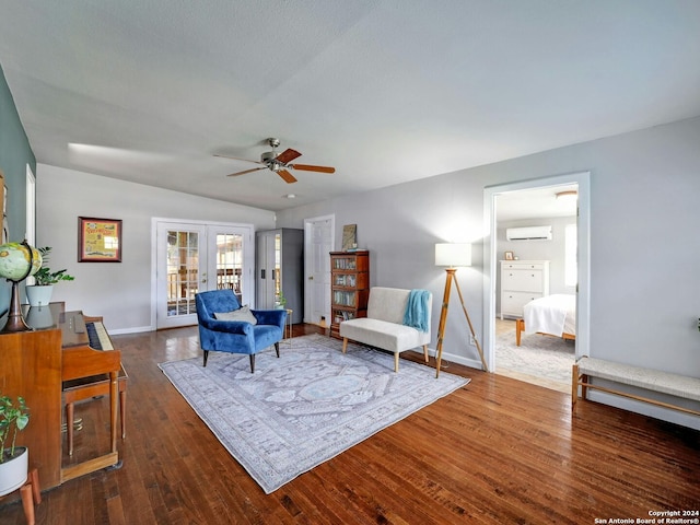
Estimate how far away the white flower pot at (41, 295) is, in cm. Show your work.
Edge pixels: (25, 291), (53, 291)
Physical size ~ 24.0 cm
Size in pixels = 53 - 25 = 28 px
Focal length ~ 320 px
Distance from the camera = focal length * physical size / size in pixels = 320 * 24.0 / 28 = 274.3 cm
